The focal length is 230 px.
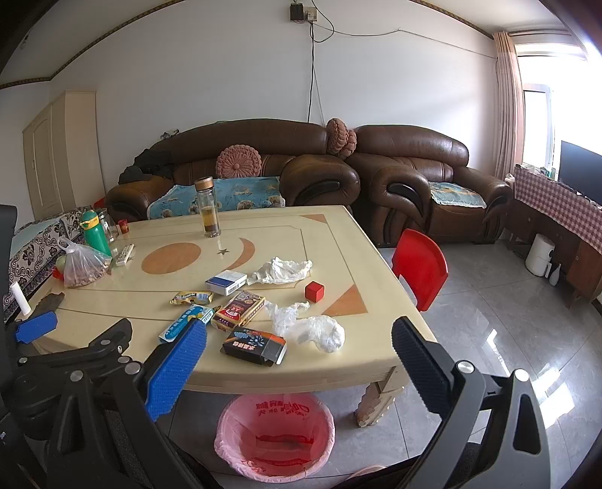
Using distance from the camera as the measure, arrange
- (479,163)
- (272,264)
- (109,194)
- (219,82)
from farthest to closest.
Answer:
(479,163)
(219,82)
(109,194)
(272,264)

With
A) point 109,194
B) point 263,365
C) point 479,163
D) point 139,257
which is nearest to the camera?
point 263,365

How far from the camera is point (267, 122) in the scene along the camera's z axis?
5.866 ft

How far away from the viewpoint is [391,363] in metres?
0.34

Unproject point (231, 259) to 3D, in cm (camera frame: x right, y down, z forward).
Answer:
(-19.6, 4.3, 63.3)

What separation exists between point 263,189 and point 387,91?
5.384 ft

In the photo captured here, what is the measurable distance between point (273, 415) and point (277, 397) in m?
0.10

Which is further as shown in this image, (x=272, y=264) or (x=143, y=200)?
(x=143, y=200)

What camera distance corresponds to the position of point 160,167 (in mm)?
1621

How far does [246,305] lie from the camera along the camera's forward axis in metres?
0.44

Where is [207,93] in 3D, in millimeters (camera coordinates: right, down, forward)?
(-882, -1449, 1735)

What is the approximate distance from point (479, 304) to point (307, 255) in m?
1.14

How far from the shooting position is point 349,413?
2.006 ft

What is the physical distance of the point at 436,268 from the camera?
593 millimetres

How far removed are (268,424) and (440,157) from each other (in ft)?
8.03

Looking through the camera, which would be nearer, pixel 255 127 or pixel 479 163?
pixel 255 127

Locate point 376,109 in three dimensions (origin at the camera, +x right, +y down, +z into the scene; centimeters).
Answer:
(73.4, -133.0, 190.4)

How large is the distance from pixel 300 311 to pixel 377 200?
117.7 cm

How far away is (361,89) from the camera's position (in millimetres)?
1820

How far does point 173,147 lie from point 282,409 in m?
2.12

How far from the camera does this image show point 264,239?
28.99 inches

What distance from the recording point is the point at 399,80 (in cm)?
175.7

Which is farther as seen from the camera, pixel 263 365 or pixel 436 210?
pixel 436 210
